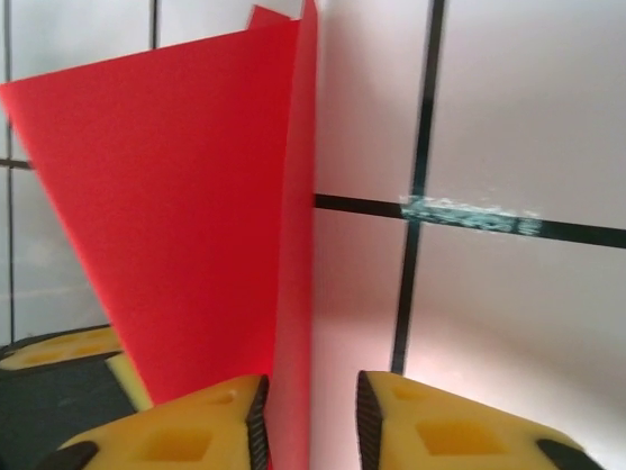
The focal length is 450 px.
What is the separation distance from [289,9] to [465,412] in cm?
11.3

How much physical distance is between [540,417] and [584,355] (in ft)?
0.060

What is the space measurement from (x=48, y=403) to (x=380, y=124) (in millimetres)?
107

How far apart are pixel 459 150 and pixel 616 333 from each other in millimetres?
52

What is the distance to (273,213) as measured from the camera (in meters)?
0.113

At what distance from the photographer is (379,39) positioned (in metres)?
0.115

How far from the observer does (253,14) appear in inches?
5.20

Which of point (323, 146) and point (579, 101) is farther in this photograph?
point (323, 146)

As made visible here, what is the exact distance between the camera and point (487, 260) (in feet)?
0.350

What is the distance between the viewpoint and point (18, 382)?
0.334ft

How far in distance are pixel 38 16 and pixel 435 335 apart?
20.6 cm

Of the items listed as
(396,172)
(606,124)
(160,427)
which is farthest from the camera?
(396,172)

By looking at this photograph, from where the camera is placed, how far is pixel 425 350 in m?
0.116

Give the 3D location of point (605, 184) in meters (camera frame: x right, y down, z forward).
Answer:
(0.062, -0.011, 0.094)

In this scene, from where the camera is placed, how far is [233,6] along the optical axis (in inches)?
5.37

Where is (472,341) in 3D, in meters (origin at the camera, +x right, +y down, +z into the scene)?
(0.039, 0.026, 0.110)

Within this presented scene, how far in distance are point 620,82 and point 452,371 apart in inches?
2.95

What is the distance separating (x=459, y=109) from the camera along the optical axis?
4.20 inches

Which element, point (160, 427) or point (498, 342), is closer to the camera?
point (160, 427)

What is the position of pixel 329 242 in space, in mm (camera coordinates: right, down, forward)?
(5, 2, 127)

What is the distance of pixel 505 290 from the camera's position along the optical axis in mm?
106

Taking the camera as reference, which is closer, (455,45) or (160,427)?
(160,427)

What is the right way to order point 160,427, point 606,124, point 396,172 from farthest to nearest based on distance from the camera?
point 396,172 > point 606,124 > point 160,427
